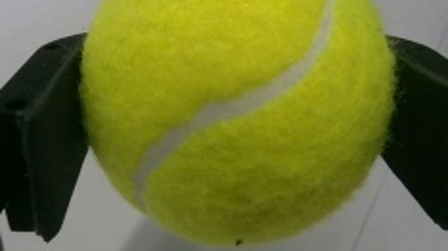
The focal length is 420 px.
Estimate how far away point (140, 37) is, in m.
0.078
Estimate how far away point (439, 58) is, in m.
0.093
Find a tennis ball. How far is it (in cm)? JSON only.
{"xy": [238, 87], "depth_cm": 7.3}
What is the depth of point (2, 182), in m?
0.078
